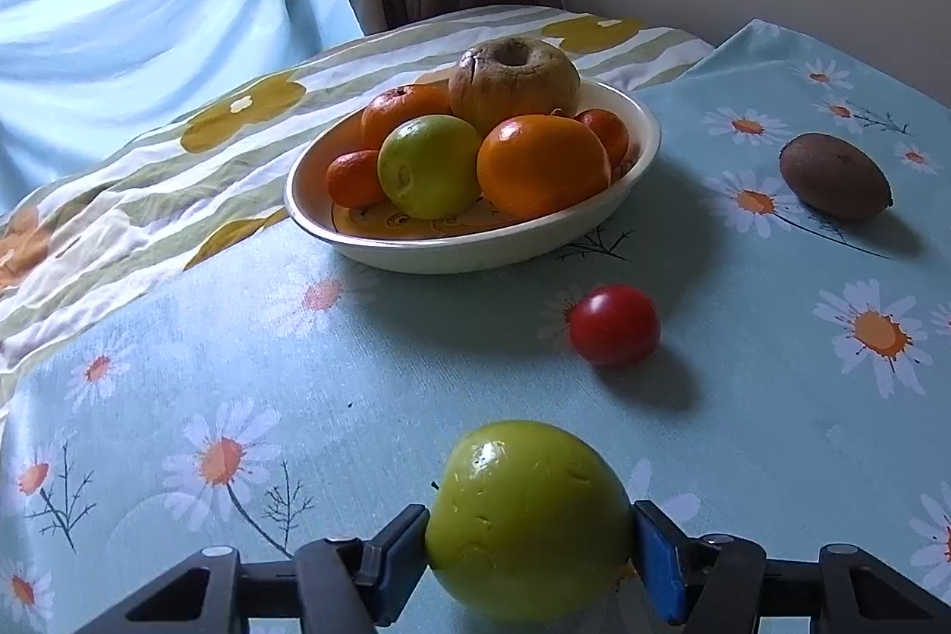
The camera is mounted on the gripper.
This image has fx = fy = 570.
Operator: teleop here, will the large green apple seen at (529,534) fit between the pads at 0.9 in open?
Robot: No.
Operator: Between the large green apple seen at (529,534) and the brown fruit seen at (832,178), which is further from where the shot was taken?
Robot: The brown fruit.
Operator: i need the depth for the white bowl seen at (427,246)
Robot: 8.4 in.
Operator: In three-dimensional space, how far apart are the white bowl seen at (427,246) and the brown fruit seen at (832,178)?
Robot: 7.9 in.
